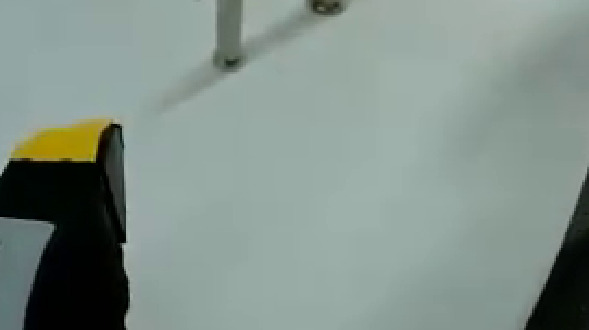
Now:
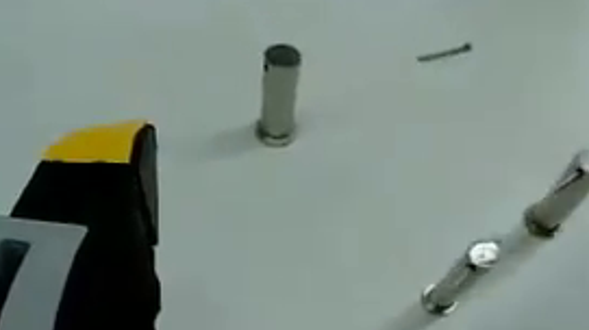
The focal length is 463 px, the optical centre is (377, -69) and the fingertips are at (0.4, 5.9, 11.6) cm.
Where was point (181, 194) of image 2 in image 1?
[14, 9]
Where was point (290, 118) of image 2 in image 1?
out of view
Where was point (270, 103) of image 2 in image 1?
out of view
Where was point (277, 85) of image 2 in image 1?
out of view
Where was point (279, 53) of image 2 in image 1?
out of view
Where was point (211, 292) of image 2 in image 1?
[35, 70]
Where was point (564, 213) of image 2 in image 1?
out of view
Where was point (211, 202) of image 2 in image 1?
[39, 8]
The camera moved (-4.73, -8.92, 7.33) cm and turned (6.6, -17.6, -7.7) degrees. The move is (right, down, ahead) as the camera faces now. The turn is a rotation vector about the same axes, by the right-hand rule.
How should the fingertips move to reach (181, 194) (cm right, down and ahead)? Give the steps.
In image 1: (14, 9)
Lens distortion: too large to triangulate
Depth by eye: about 19.9 cm
Right of the camera: about -10.3 cm
Down from the camera: about 13.9 cm
Offset = (right, down, depth) - fingertips = (-10.3, 13.9, 19.9) - (0.4, 5.9, 11.6) = (-10.7, 8.0, 8.3) cm
Between the fingers? no
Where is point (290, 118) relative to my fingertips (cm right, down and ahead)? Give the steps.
In image 1: out of view, so can't triangulate
Depth by eye: about 24.6 cm
Right of the camera: about -5.0 cm
Down from the camera: about 10.7 cm
Offset = (right, down, depth) - fingertips = (-5.0, 10.7, 24.6) - (0.4, 5.9, 11.6) = (-5.4, 4.8, 13.0) cm
Between the fingers? no
